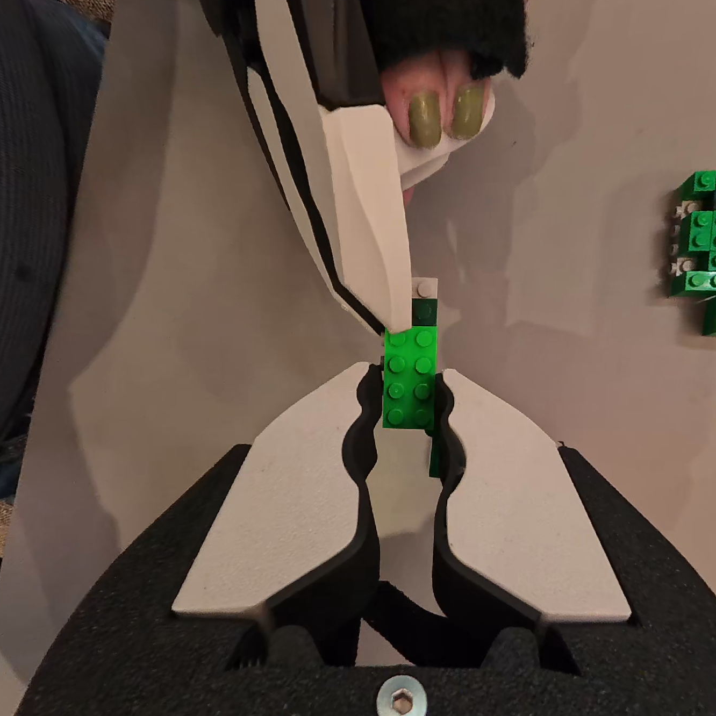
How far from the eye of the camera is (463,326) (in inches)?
8.21

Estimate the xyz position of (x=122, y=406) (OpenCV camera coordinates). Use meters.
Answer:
(-0.129, 0.030, 0.259)

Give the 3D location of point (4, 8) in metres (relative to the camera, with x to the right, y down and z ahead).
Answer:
(-0.166, -0.165, 0.252)

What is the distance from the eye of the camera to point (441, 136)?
0.118 meters

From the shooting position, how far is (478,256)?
0.209 metres

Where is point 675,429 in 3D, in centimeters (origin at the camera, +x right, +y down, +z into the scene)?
(14.5, 3.3, 17.8)

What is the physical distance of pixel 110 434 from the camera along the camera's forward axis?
10.23 inches

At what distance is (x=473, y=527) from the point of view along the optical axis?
0.071 meters

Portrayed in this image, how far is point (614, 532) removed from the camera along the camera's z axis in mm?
67

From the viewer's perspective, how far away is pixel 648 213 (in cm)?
18.8

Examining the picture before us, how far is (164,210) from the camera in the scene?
0.844 feet

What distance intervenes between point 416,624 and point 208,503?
17.4 centimetres

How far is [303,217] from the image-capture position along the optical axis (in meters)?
0.147

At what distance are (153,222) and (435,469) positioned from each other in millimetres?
207
